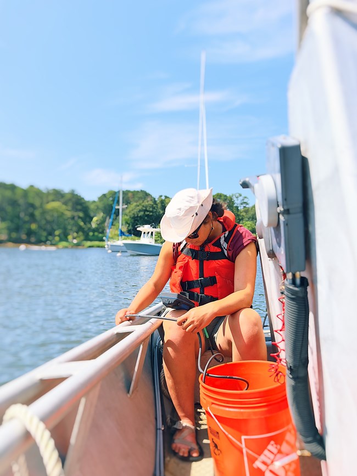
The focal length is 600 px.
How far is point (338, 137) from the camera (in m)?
1.60
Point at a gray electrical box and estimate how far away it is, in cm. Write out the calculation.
Pixel: (287, 202)
Endpoints: (283, 135), (291, 272)
Span in pixels = √((291 − 283)² + (272 − 135)²) = 137 px
True span ≈ 40.5 cm
Distance from the camera = focal length × true span ÷ span in pixels = 600 × 40.5 ÷ 137 = 177.4 cm
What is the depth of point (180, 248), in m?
3.13
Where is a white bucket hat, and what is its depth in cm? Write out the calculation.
Pixel: (185, 213)
Endpoints: (163, 239), (209, 188)
Span in pixels = √((209 − 163)² + (239 − 188)²) = 69 px
True span ≈ 32.1 cm
Distance from the camera = focal length × true span ÷ span in pixels = 600 × 32.1 ÷ 69 = 279.1 cm
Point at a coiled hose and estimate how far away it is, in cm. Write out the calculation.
Pixel: (301, 366)
Endpoints: (291, 284), (314, 455)
Span in pixels = √((314 − 291)² + (455 − 284)²) = 173 px
True span ≈ 54.0 cm
Distance from the camera = focal length × true span ÷ span in pixels = 600 × 54.0 ÷ 173 = 187.3 cm
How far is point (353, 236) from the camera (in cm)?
156.8
